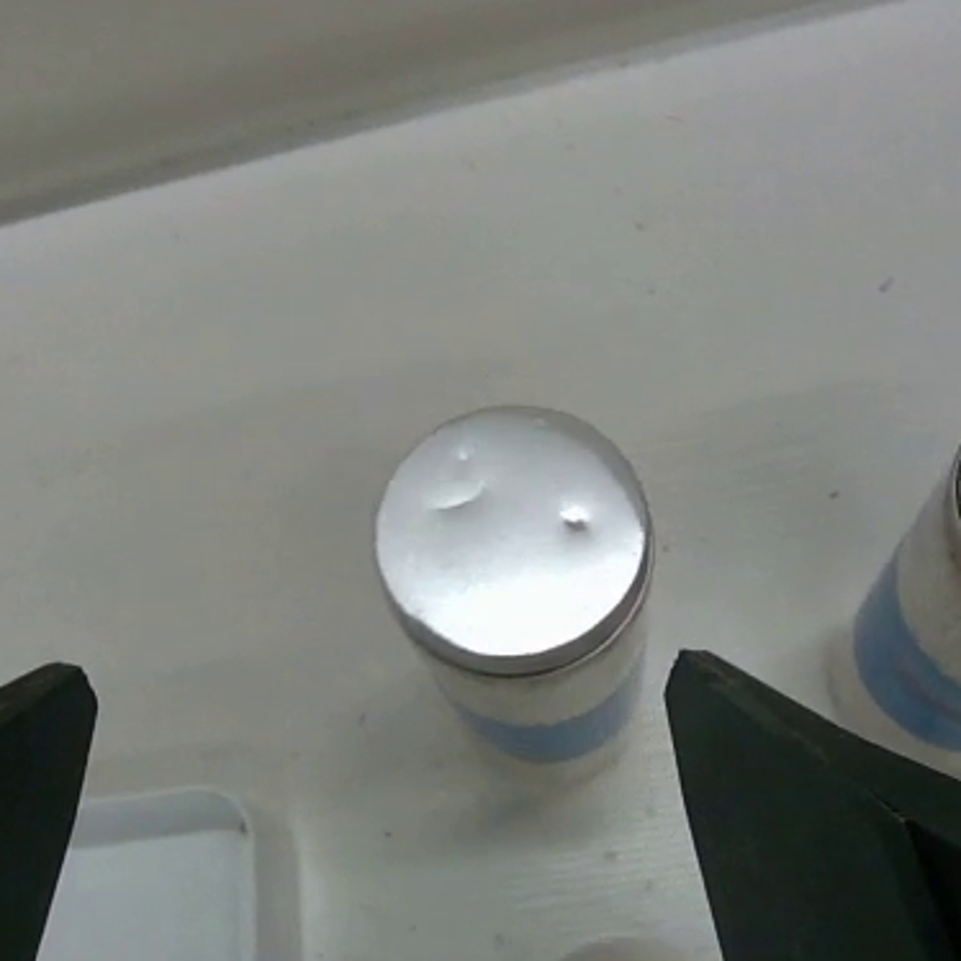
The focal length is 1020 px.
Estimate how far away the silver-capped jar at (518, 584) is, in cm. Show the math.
True size ≈ 5.4 cm
Endpoints: (384, 584), (648, 584)
Size in pixels = 648 − 384 = 264 px
Distance from the camera = focal length × true size ÷ size in pixels = 1020 × 5.4 ÷ 264 = 20.9 cm
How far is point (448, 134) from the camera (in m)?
0.45
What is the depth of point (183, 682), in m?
0.38
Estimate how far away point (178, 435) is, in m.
0.42
